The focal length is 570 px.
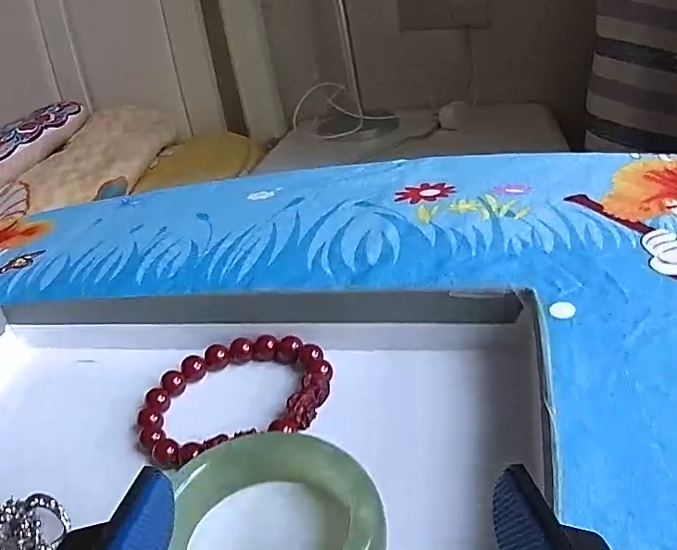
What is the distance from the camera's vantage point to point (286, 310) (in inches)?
10.02

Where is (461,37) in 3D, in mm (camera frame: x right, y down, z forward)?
(235, -463, 1023)

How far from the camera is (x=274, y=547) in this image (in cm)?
17.3

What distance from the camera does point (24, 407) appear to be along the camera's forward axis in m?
0.258

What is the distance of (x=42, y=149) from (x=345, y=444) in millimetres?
1002

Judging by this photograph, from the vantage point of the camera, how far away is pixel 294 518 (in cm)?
18.2

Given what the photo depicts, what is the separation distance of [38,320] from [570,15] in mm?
1042

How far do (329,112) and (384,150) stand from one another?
0.244 meters

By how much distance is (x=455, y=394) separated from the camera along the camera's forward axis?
22.1 centimetres

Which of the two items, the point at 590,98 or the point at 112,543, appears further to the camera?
the point at 590,98

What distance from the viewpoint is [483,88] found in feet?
3.485

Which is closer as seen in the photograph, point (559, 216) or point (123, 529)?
point (123, 529)

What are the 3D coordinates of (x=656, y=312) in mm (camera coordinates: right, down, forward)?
(153, 15, 245)

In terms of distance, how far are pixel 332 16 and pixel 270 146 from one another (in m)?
0.292

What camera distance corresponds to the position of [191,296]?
0.870 feet

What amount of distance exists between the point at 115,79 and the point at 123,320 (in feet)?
3.497

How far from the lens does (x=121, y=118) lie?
1.113m

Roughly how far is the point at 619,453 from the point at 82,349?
268 mm

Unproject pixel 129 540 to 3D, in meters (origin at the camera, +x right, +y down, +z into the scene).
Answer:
(-0.036, 0.044, 0.085)

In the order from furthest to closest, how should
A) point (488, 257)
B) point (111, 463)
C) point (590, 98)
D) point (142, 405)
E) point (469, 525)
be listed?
point (590, 98)
point (488, 257)
point (142, 405)
point (111, 463)
point (469, 525)

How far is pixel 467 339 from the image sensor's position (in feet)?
0.778

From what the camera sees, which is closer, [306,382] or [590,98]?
[306,382]

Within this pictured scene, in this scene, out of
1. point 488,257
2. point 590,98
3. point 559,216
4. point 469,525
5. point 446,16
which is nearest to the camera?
point 469,525
